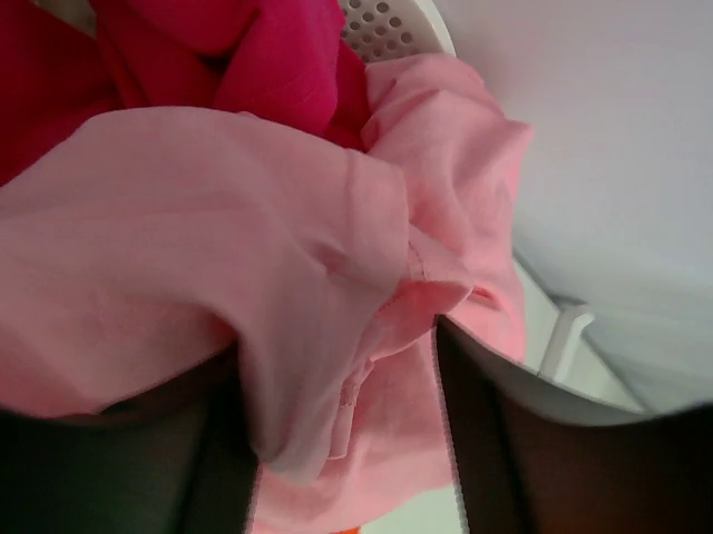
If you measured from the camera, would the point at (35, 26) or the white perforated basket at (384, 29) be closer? point at (35, 26)
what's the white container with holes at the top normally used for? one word Storage
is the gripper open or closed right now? Open, fingers apart
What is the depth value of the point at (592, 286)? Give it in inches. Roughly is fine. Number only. 19
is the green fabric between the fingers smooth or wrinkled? The fabric between the fingers is pink, not green, and it's wrinkled.
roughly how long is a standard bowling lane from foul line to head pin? It's about 18.3 m (60 ft) from the foul line to the head pin.
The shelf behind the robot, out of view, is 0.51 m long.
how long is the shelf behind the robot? The shelf behind the robot is 0.51 m long.
